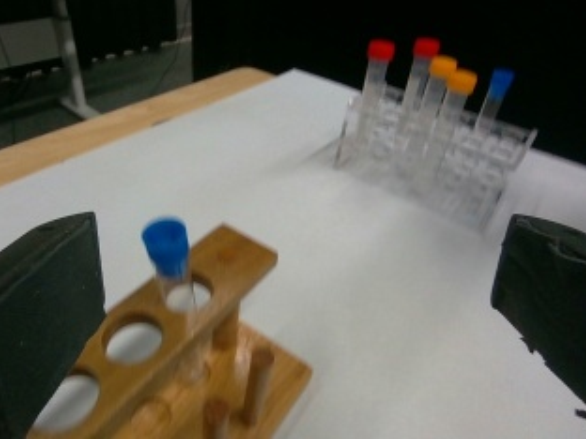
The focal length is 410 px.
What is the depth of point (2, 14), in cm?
171.8
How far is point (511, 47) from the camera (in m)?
0.809
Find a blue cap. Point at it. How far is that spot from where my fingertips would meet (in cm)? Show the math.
Where the fingertips would meet: pixel (296, 238), depth ≈ 11.2 cm
Blue cap: pixel (164, 233), depth ≈ 14.8 cm
Ahead = object depth - fingertip depth = 14.8 - 11.2 = 3.6 cm
Right of the fingertips ≈ -4.5 cm
Down from the fingertips ≈ 0.0 cm
Straight-line distance = √(ahead² + right² + down²) = √(3.6² + (-4.5)² + 0.0²) = 5.8 cm
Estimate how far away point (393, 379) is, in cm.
24.2
